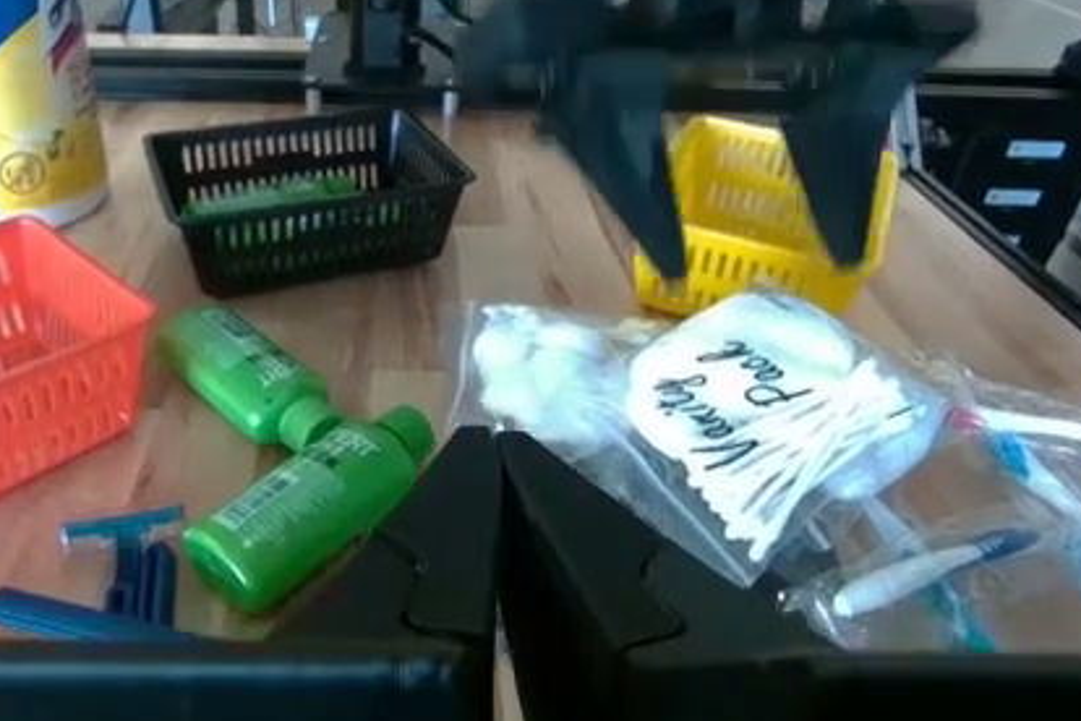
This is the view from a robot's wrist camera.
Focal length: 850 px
Which way should the black basket at (285, 246) slide to get farther from the centre of the photo, left or right?
A) left
B) right
A
If the gripper is at the image centre, which way, left or right, must it move in the image to reach the green bottle at (325, 497)?
A) left
B) right
A
Dragging the green bottle at (325, 497) to the right in the image: toward the centre or away from the centre?
A) away from the centre
B) toward the centre
B
